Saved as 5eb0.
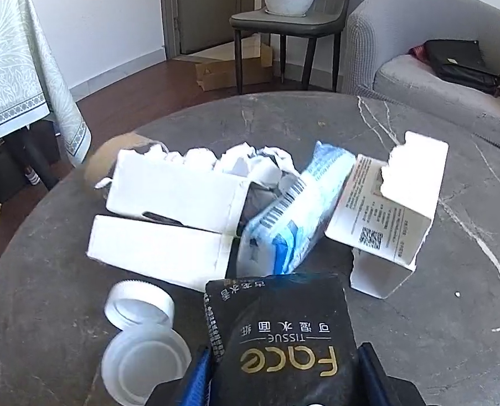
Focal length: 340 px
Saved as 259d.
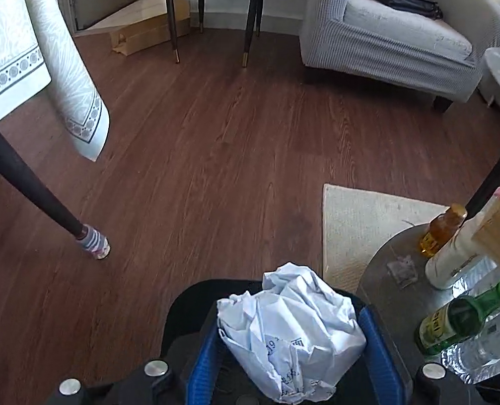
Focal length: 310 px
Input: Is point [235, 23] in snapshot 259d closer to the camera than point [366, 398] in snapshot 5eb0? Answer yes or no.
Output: No
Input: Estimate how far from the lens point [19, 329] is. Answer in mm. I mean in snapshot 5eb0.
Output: Approx. 149 mm
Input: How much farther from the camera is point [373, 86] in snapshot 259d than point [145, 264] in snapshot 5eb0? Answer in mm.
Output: 1019 mm
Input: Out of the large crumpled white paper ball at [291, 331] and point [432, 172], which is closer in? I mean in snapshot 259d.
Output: The large crumpled white paper ball at [291, 331]
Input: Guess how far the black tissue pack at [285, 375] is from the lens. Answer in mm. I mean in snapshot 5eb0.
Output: Approx. 90 mm
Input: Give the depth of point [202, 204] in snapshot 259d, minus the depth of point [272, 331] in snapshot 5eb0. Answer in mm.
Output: 637 mm
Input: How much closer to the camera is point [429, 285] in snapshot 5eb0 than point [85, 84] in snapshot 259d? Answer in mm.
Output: 184 mm
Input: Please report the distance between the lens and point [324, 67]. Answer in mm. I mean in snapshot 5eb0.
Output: Approx. 1665 mm
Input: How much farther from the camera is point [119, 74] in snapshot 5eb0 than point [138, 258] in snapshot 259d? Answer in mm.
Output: 1407 mm
